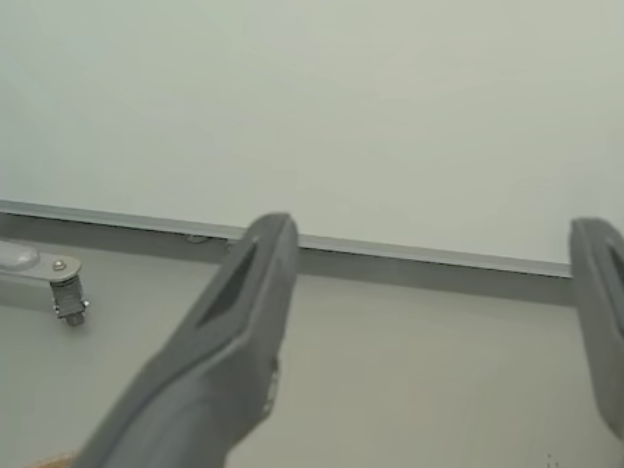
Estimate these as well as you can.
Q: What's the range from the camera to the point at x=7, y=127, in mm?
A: 960 millimetres
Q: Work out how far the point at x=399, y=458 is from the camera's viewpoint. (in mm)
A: 705 millimetres
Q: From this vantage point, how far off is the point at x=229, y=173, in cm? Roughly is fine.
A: 90 centimetres
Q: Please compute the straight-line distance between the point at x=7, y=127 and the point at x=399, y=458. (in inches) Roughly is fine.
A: 26 inches
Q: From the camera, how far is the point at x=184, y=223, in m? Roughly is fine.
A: 0.96 metres
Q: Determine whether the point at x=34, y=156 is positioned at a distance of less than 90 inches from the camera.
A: yes
